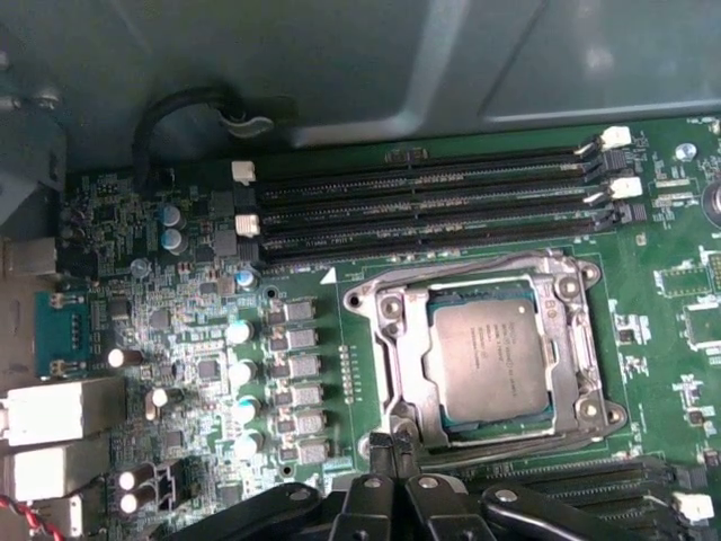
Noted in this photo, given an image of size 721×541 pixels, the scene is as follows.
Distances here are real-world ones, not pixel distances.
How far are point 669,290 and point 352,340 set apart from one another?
0.13 metres

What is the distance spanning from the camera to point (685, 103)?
0.18 meters

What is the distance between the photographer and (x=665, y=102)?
18.0 cm

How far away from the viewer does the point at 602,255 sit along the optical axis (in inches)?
7.10

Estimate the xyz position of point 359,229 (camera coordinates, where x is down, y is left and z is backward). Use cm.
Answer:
(-1.8, 0.0, -17.6)

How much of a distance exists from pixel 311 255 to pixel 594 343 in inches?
4.60

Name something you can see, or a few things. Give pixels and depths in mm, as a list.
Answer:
- closed cpu cover (397, 339): 168 mm

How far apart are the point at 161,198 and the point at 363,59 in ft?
0.32

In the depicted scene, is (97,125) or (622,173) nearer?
(97,125)

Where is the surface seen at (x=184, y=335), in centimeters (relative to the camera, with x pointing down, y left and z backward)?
(2.3, 6.8, -17.1)

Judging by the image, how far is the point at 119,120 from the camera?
0.485ft

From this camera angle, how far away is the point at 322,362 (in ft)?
0.56

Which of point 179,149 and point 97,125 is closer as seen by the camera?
point 97,125

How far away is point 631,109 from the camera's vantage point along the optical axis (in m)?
0.18

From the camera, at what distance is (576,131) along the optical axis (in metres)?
0.19

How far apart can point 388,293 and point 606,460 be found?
10.4 centimetres

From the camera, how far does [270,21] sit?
0.12 metres

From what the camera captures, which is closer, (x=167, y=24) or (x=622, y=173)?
(x=167, y=24)
